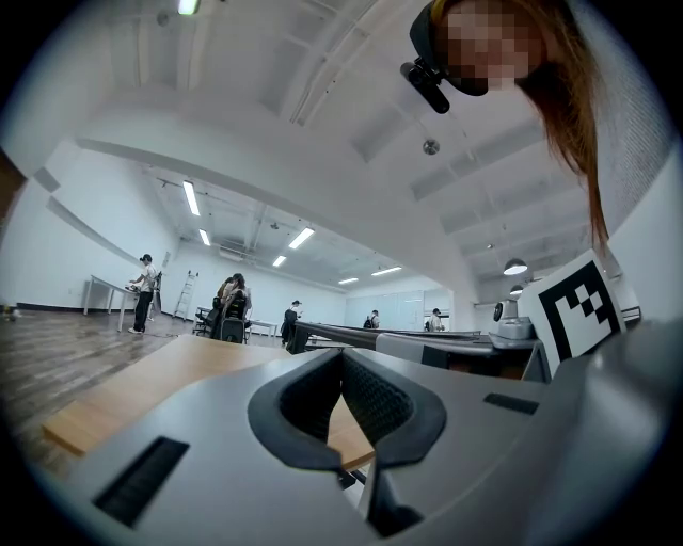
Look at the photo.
Along the camera's viewing axis, the spot at pixel (259, 223) is 4.5 m out.
In camera coordinates, the spot at pixel (234, 322) has a depth of 2.0 m.
The estimated depth of the spot at pixel (338, 165) from the camera is 2.2 m.
The camera depth at the spot at pixel (455, 287) is 4.2 m.
The distance between the lens and the spot at pixel (190, 274) is 4.8 m.
As the crow flies, the spot at pixel (455, 287) to the spot at pixel (259, 223) is 6.1 m.
The range from the camera to the spot at pixel (255, 308) is 5.7 m.
